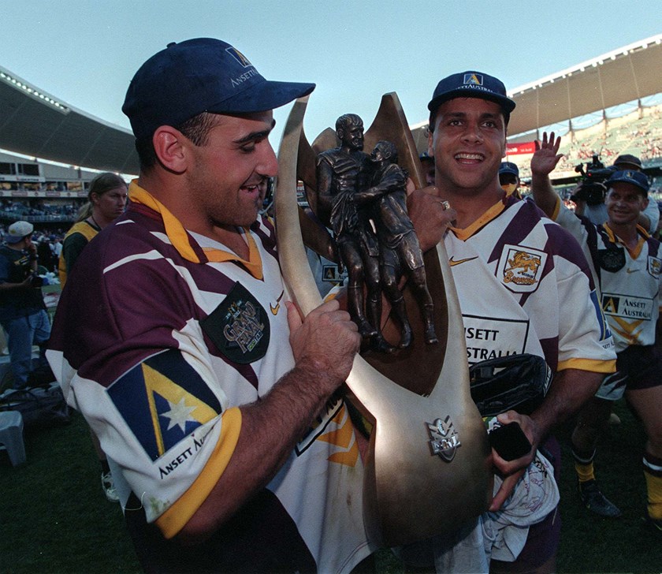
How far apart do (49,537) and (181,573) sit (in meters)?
2.75

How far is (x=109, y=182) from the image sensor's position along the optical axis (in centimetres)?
420

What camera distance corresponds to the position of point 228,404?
1.32 meters

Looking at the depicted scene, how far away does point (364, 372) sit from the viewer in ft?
4.80

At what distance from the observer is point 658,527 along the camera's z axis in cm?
336

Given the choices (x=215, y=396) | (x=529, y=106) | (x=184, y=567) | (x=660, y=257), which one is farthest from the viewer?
(x=529, y=106)

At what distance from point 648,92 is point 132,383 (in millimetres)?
41991

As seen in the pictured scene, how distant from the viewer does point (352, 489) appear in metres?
1.64

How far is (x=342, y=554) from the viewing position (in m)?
1.65

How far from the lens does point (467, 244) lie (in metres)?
1.95

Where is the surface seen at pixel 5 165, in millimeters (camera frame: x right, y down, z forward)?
(-27819, -10327, 43812)

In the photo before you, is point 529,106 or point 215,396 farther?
point 529,106

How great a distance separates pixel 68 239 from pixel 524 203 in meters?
3.21

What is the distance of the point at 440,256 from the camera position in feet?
5.84

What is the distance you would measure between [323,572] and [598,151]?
41.8 meters

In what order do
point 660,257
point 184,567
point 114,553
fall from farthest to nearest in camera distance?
1. point 660,257
2. point 114,553
3. point 184,567

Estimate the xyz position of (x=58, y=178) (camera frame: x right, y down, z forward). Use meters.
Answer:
(-25.70, -10.23, 48.44)

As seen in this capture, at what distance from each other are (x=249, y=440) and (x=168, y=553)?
578 millimetres

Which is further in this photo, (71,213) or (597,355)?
(71,213)

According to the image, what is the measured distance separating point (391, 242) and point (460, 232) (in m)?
0.44

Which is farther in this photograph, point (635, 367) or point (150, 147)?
point (635, 367)

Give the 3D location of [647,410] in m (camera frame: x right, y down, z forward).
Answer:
(2.19, 0.85, 3.55)

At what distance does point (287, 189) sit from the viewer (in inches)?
64.7
